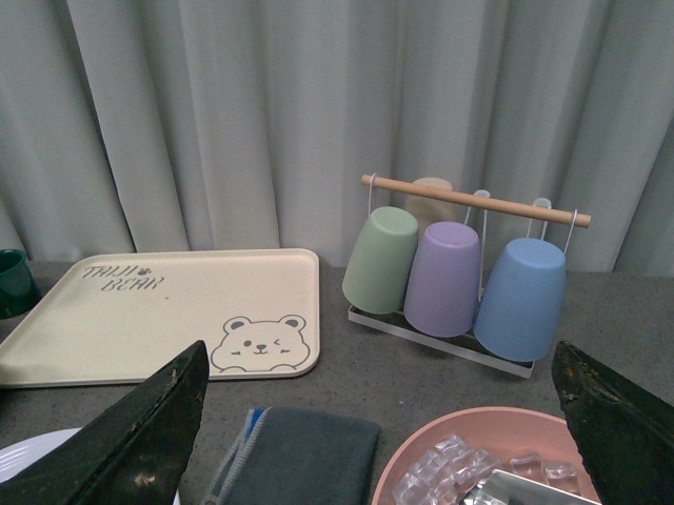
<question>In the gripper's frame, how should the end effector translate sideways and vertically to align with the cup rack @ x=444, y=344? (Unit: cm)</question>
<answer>11.6 centimetres to the right and 26.3 centimetres down</answer>
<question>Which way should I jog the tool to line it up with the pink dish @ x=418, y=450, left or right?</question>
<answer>Right</answer>
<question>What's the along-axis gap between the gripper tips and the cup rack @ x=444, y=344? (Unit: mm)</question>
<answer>About 297 millimetres</answer>
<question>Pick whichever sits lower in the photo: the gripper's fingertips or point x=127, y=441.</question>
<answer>Point x=127, y=441</answer>
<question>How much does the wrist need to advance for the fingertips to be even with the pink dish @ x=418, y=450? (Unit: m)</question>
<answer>About 0.110 metres</answer>
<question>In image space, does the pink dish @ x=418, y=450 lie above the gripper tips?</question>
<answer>No</answer>
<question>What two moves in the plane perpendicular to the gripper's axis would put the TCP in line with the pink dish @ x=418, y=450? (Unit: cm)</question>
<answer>4.8 centimetres to the right and 19.4 centimetres down</answer>
